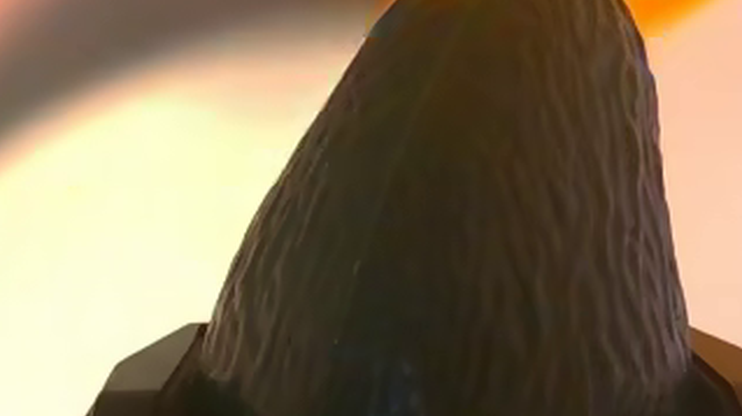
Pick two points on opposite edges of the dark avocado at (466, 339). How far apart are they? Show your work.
Physical size ~ 5.8 cm
Opposite edges: (211, 326), (692, 352)
Size in the image = sqrt((692 - 211)**2 + (352 - 326)**2) = 482 px
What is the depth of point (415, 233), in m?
0.094
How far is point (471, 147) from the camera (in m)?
0.094
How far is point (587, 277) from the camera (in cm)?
9.7
